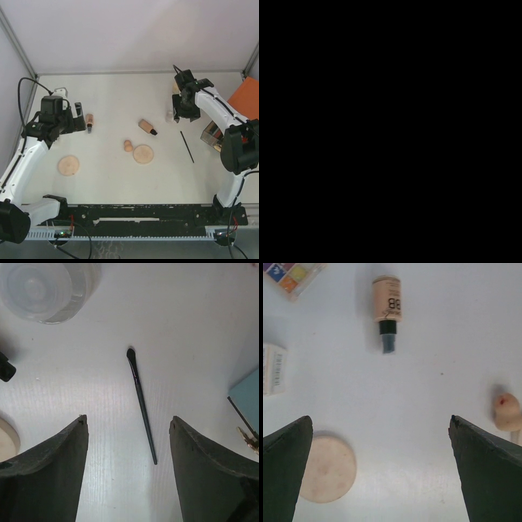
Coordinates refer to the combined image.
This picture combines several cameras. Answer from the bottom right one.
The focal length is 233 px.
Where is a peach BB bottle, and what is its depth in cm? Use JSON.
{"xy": [386, 306], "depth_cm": 28.2}
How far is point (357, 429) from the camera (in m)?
0.322
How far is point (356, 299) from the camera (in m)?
0.310
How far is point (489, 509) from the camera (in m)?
0.094
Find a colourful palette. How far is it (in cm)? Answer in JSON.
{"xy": [290, 275], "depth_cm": 29.5}
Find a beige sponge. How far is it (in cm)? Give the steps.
Pixel: (507, 412)
Opposite edges: (499, 394), (513, 431)
Size in pixels = sqrt((513 - 499)**2 + (431 - 394)**2) = 40 px
Actual size ~ 5.5 cm
Depth = focal length * actual size / size in pixels = 233 * 5.5 / 40 = 32.0 cm
